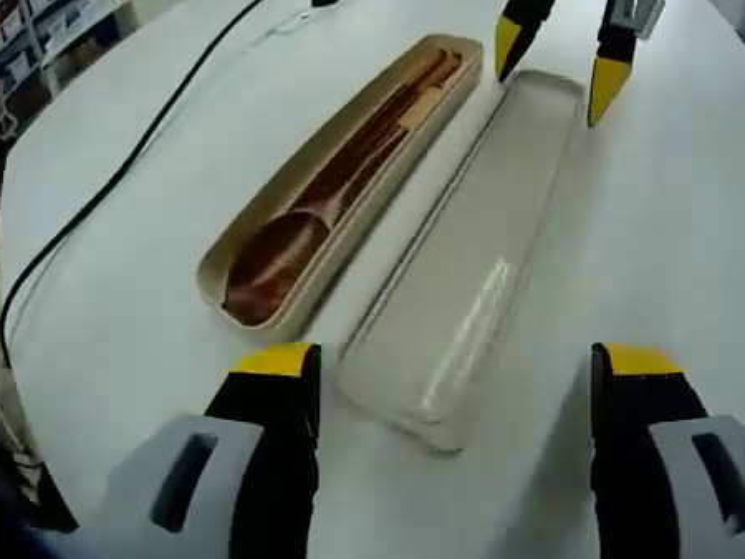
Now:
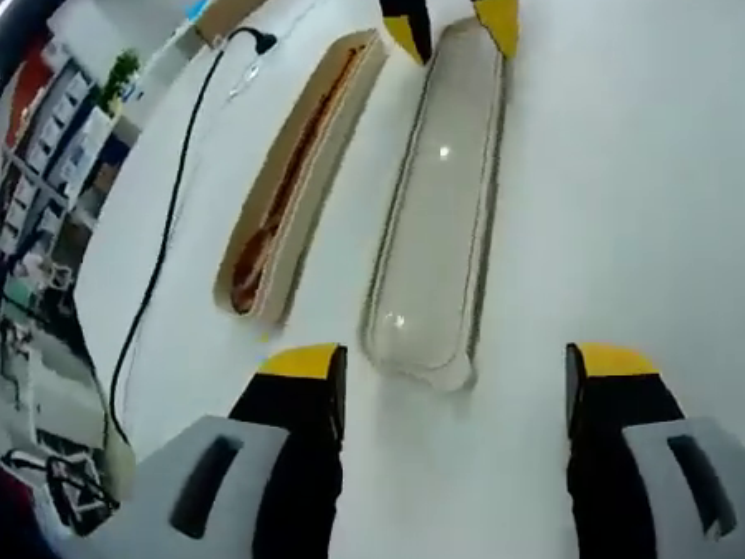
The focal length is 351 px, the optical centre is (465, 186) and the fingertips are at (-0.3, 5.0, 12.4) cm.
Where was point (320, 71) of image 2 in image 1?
[406, 57]
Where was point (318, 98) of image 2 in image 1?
[396, 85]
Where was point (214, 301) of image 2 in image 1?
[193, 282]
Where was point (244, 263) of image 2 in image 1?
[253, 253]
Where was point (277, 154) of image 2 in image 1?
[332, 129]
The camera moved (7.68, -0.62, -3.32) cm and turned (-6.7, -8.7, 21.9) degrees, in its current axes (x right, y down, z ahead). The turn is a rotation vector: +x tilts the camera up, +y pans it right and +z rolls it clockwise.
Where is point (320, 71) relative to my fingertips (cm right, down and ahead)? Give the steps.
Match in image 1: (406, 57)
Lens distortion: too large to triangulate
Estimated depth ~ 26.1 cm
Right of the camera ~ -11.9 cm
Down from the camera ~ -9.4 cm
From the fingertips = (right, down, depth) - fingertips = (-11.9, -9.4, 26.1) - (-0.3, 5.0, 12.4) = (-11.6, -14.4, 13.7) cm
Would closing now pinch that exact spot? no
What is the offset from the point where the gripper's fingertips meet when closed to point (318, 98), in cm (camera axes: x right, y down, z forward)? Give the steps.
Match in image 1: (396, 85)
Lens distortion: too large to triangulate
Estimated depth ~ 25.5 cm
Right of the camera ~ -11.6 cm
Down from the camera ~ -7.0 cm
From the fingertips = (right, down, depth) - fingertips = (-11.6, -7.0, 25.5) - (-0.3, 5.0, 12.4) = (-11.3, -12.0, 13.1) cm
Would closing now pinch that exact spot? no
